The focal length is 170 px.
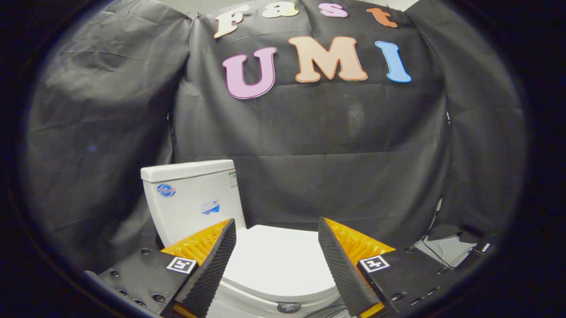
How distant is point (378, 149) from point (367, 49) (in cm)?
57.9

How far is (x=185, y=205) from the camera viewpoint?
44.1 cm

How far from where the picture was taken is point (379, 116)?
680mm

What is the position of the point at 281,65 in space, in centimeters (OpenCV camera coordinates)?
(-0.6, -49.5, 67.7)

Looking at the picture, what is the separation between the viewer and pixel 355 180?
73.2 centimetres

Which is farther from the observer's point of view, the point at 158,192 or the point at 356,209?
the point at 356,209

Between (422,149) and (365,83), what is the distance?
48.2 cm

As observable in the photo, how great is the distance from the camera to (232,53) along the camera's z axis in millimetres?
711

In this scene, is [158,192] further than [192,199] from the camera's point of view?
No

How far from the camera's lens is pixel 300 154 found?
0.758 meters

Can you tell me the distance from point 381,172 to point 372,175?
0.153 ft

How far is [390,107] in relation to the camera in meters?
0.662

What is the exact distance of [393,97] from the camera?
0.648 metres

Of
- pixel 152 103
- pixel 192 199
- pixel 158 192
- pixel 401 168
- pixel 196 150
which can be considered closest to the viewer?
pixel 158 192

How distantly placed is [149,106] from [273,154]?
26.00 inches

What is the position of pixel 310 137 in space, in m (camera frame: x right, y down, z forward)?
(0.120, -0.111, 0.744)

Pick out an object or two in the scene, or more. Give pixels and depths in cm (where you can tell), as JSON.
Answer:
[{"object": "toilet lid", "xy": [279, 264]}, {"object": "white tank", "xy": [191, 198], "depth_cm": 46.1}, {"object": "black cloth wall", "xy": [308, 139], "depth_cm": 74.6}, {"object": "small dark round button", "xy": [289, 307]}]

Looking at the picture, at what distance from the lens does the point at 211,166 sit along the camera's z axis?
1.795 feet
